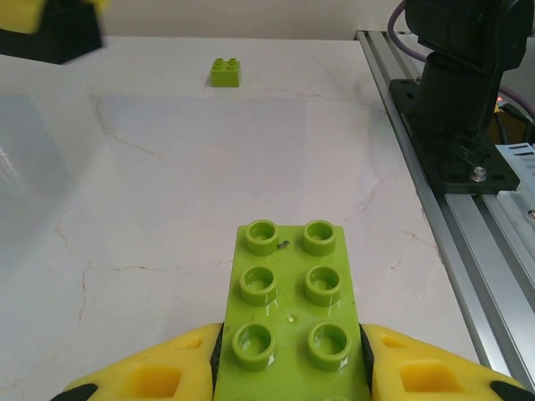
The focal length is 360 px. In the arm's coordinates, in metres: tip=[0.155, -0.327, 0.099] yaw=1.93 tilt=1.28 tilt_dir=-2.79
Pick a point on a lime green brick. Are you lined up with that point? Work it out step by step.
Lime green brick: at (292, 373)
Spot straight below the gripper: (294, 346)
Error right in the picture ≈ 0.000 m
Error up in the picture ≈ -0.015 m
Picture right, in the arm's axes = (cos(yaw), sin(yaw)) = (cos(1.93), sin(1.93)) = (-0.352, 0.936)
Picture up, in the arm's axes = (-sin(yaw), cos(yaw)) = (-0.936, -0.352)
Move = error right × picture right + error up × picture up = 0.000 × (-0.352, 0.936) + (-0.015) × (-0.936, -0.352) = (0.014, 0.005) m
Target = tip + move = (0.155, -0.327) + (0.014, 0.005) = (0.169, -0.322) m
Length of the move = √(0.014² + 0.005²) = 0.015 m
Lined up (within 0.02 m)? 0.015 < 0.02, so yes
